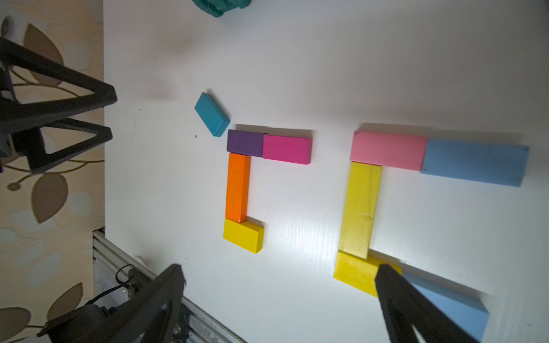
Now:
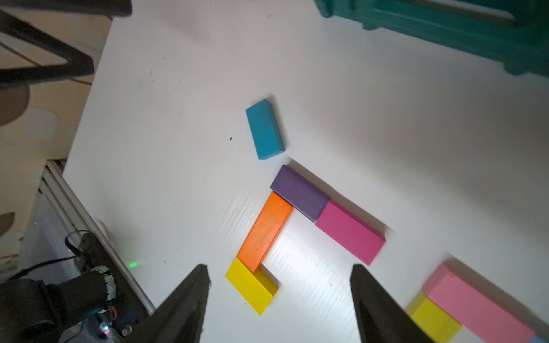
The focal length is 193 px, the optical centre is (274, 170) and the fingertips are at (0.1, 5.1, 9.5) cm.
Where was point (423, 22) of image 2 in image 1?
out of view
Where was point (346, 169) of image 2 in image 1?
[271, 107]
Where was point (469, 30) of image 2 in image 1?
out of view
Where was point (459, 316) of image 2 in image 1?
[377, 161]
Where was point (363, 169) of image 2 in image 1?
[281, 101]
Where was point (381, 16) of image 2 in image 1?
out of view
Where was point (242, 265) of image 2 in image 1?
[232, 222]
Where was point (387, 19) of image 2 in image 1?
out of view
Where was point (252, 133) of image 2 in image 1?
[203, 121]
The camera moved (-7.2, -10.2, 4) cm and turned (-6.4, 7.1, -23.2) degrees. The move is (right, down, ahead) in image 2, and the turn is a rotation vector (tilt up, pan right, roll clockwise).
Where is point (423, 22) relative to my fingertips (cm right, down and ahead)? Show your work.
Same point in image 1: out of view, so can't triangulate
Depth ~ 13.7 cm
Right of the camera ~ 10.6 cm
Down from the camera ~ -9.8 cm
Offset = (right, down, depth) - fingertips = (10.6, -9.8, 13.7) - (0.1, 5.1, 9.5) = (10.5, -14.9, 4.2) cm
Between the fingers? no
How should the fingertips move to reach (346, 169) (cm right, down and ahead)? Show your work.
Same point in image 1: (271, 107)
Lens distortion: small
Without the rotation = (271, 107) rotated by (6.4, -7.1, 23.2) degrees = (278, 82)
Disparity in y = 82 - 169 = -87 px
Pixels from centre = 82 - 170 = -88 px
Depth = (focal length * move down - pixels from centre * move ahead) / disparity = (193 * (-10.2) - (-88) * 4) / (-87) = (-1968.6 - (-352)) / (-87) = -1616.6 / (-87) = 18.6 cm
Right of the camera = (x - centre x) * depth / focal length = (346 - 274) * 18.6 / 193 = 6.9 cm
Down from the camera = (y - centre y) * depth / focal length = (169 - 170) * 18.6 / 193 = -0.1 cm
Offset = (right, down, depth) - fingertips = (6.9, -0.1, 18.6) - (0.1, 5.1, 9.5) = (6.8, -5.2, 9.1) cm
Between the fingers? no
